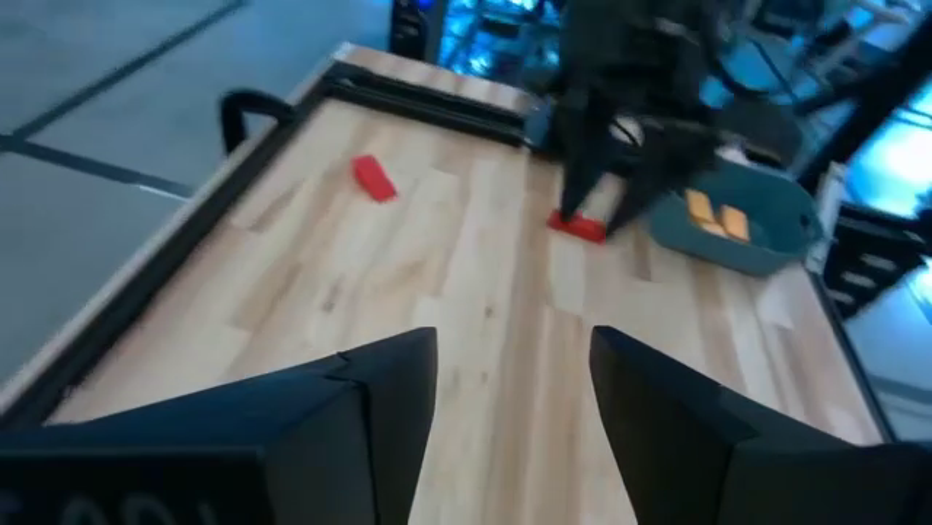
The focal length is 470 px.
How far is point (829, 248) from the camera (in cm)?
76.2
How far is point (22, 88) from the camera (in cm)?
195.0
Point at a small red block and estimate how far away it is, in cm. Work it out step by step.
Position in the image: (370, 175)
Edges: (358, 156), (386, 201)
Apparent size = sqrt((386 - 358)**2 + (201 - 156)**2) = 53 px
Actual size ~ 7.0 cm
Distance from the camera = focal length * actual size / apparent size = 470 * 7.0 / 53 = 62.1 cm
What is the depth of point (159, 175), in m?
1.755
